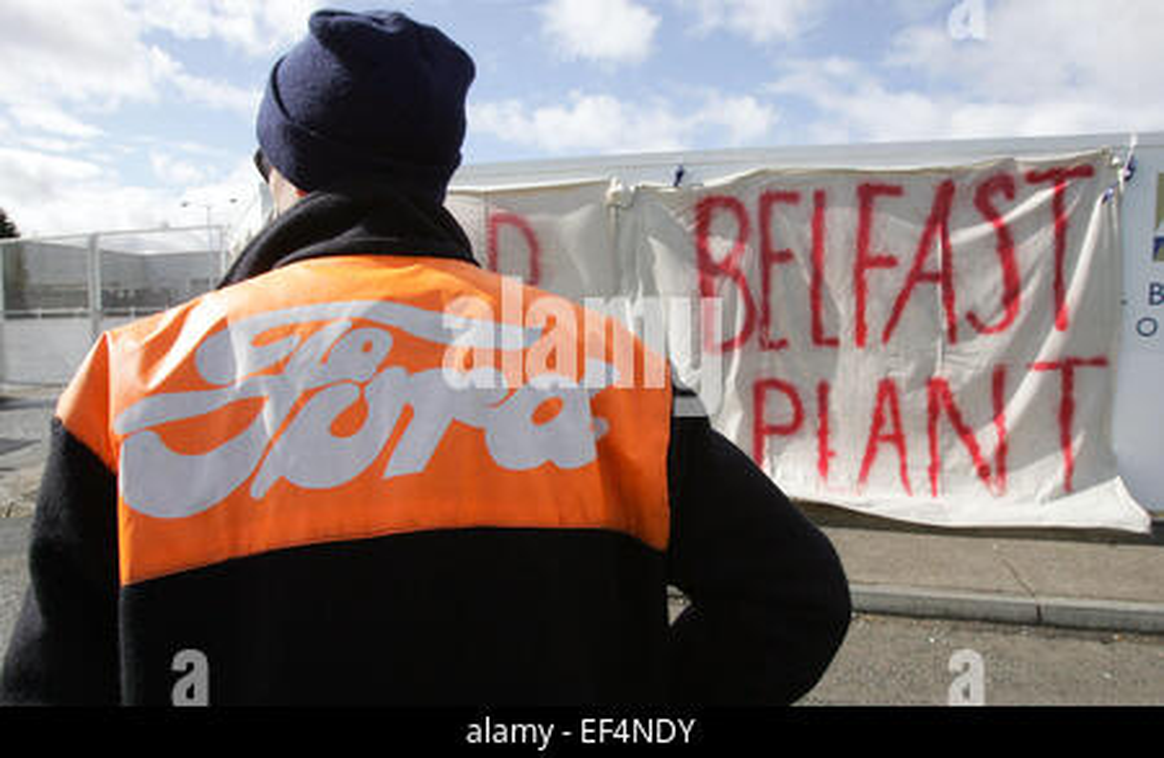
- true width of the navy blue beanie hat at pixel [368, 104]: 18.4 centimeters.
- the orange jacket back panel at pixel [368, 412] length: 48.1 centimeters.
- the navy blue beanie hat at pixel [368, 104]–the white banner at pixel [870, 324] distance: 309.6 centimeters.
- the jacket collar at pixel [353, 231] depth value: 85.1 centimeters.
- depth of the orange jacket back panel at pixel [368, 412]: 78.3 centimeters.
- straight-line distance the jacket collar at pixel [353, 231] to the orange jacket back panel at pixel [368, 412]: 17.2 centimeters.
